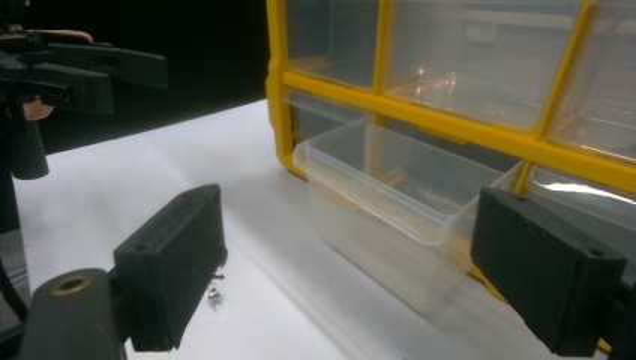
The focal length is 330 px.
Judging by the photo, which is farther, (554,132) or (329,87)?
(329,87)

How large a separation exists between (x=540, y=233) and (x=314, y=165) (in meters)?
0.155

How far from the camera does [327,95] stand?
0.985ft

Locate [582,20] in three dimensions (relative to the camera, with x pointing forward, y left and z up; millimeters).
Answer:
(160, -131, 79)

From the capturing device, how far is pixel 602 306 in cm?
6.3

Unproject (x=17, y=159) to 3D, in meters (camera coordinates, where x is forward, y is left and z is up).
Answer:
(0.262, 0.242, 0.016)

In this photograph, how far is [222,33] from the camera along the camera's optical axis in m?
0.585

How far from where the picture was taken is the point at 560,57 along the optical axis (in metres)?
0.173

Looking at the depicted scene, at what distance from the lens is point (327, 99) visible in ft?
1.003

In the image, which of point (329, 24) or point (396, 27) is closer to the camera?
point (396, 27)

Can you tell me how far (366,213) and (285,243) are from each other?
114 millimetres

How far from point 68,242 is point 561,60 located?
0.403 m

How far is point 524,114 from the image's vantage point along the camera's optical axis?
0.639 feet

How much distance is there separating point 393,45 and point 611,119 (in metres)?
0.140

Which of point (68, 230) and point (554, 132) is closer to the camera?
point (554, 132)

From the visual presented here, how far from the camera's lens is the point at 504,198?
0.281ft

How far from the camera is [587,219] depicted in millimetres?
179

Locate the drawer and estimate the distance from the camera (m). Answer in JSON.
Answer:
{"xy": [390, 203], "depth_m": 0.174}
